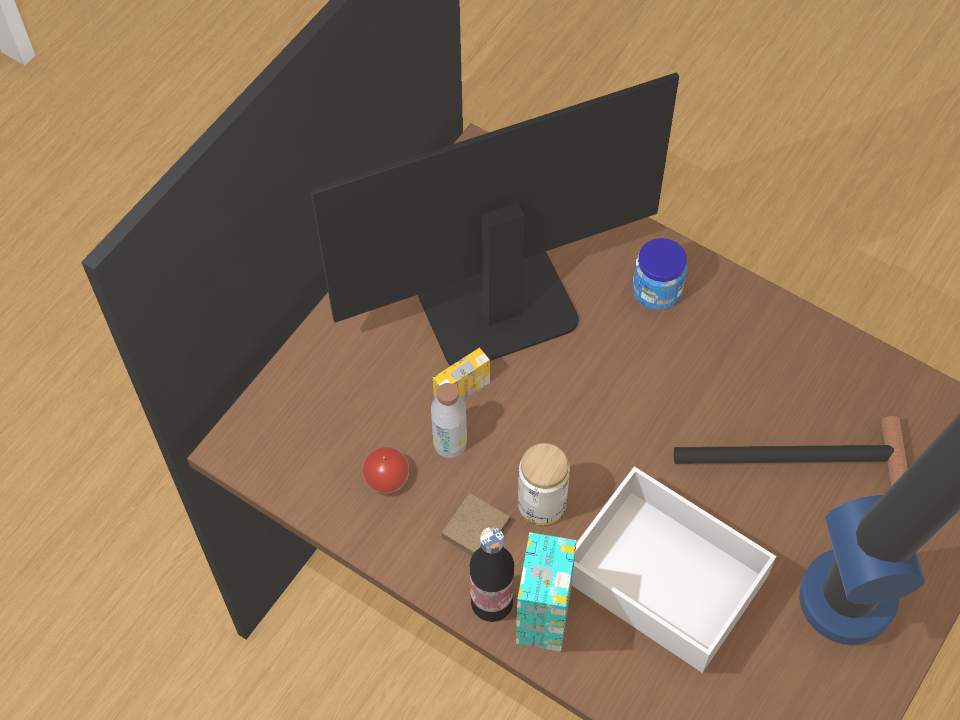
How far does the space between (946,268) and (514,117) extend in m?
1.050

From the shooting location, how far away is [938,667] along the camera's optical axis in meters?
2.997

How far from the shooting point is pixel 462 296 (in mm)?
2441

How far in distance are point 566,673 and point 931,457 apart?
618mm

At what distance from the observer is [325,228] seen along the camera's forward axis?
2.078 meters

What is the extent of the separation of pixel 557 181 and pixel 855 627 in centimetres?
74.8

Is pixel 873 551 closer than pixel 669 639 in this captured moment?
Yes

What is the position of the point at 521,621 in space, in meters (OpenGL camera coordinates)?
(0.056, -0.352, -2.085)

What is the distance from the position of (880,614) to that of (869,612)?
0.017 m

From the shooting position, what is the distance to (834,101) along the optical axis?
368.5 cm

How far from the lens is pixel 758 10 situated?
3828 mm

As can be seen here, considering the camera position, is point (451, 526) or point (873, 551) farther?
point (451, 526)

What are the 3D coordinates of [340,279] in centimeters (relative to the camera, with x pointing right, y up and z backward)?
(-19.8, 11.4, -219.5)

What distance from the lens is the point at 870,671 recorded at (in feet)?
7.038

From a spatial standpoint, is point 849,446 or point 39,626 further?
point 39,626

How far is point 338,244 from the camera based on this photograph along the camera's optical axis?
6.957 feet

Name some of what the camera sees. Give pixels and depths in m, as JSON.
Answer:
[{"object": "box", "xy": [545, 591], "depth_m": 2.018}, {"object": "bin", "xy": [669, 568], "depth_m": 2.219}]

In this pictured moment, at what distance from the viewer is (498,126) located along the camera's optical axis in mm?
3655
